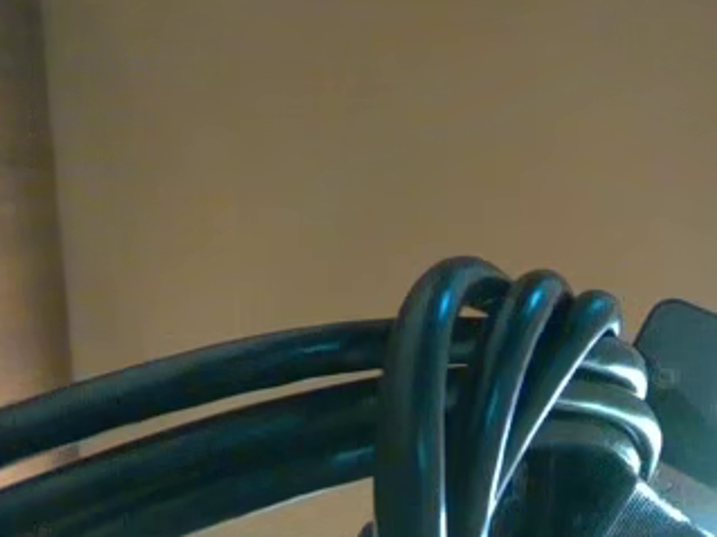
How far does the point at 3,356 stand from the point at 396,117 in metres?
0.430

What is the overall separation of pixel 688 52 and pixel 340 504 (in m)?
0.607

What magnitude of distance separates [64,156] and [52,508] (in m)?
0.761

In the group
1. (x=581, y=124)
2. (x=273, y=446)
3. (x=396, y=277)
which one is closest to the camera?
(x=273, y=446)

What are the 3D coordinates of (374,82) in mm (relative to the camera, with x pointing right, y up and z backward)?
(18, 188, -753)

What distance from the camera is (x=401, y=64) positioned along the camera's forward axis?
0.747 m

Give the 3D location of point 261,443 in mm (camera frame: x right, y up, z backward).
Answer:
(-12, -23, -96)

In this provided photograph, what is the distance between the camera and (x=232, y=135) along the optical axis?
77.8 centimetres

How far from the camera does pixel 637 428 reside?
11.3 centimetres

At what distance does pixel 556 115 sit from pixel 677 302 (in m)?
0.564

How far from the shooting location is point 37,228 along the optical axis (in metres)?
0.757

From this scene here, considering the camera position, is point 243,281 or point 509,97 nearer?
point 509,97

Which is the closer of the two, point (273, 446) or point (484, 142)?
point (273, 446)

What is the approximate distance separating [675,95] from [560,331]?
702mm

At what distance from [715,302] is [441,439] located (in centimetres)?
74.5

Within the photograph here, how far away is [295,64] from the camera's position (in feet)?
2.497

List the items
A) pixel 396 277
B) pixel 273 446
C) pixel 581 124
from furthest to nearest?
pixel 396 277
pixel 581 124
pixel 273 446

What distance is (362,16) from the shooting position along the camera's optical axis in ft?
2.448

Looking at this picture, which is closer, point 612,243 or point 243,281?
point 612,243

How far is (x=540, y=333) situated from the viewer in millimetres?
96

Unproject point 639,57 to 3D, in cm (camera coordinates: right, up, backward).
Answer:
(28.1, 21.2, -71.1)

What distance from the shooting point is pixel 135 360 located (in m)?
0.818

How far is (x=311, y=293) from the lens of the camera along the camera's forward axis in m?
0.793
